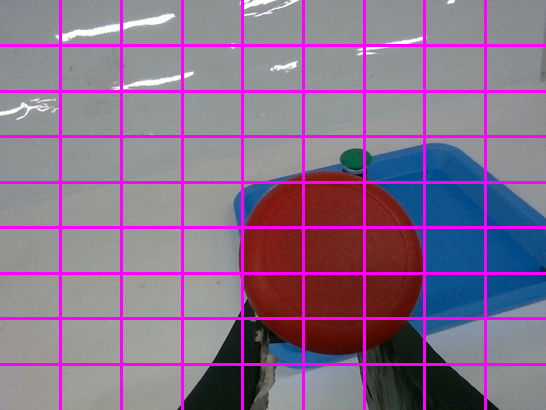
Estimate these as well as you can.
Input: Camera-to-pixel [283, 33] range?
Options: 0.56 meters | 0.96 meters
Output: 0.56 meters
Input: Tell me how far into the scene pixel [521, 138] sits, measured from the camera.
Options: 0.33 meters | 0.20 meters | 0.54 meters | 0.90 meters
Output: 0.54 meters
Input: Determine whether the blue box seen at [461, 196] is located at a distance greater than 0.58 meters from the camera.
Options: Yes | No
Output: No
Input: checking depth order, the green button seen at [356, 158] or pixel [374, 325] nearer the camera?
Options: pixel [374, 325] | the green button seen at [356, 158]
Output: pixel [374, 325]
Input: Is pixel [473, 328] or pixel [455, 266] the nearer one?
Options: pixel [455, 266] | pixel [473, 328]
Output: pixel [473, 328]
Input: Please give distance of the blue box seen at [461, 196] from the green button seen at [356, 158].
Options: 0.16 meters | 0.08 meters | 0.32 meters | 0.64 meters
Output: 0.16 meters
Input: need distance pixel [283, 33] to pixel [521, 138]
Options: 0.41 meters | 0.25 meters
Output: 0.41 meters
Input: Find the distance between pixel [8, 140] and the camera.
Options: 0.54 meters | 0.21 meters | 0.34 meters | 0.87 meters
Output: 0.54 meters
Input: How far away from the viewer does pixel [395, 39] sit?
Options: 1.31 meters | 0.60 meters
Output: 0.60 meters
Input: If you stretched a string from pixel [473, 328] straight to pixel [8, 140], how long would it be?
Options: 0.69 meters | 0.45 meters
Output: 0.69 meters
